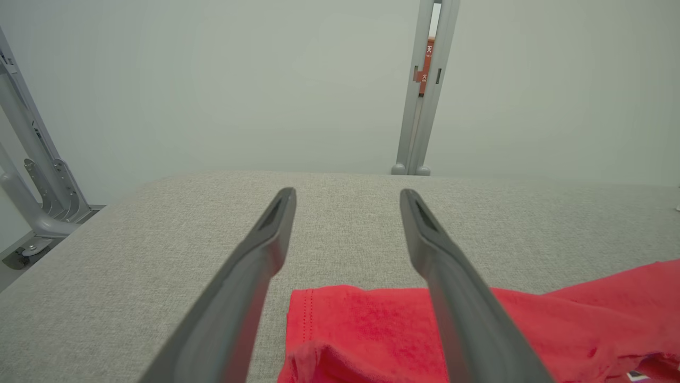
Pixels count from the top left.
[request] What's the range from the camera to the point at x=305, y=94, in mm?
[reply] 648mm.
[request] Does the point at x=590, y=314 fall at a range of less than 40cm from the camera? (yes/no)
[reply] Yes.
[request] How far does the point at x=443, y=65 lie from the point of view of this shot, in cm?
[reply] 60.7cm.
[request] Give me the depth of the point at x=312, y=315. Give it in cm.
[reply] 19.2cm.
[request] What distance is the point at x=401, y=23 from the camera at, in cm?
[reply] 57.1cm.
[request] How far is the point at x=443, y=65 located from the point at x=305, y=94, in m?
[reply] 0.335m.
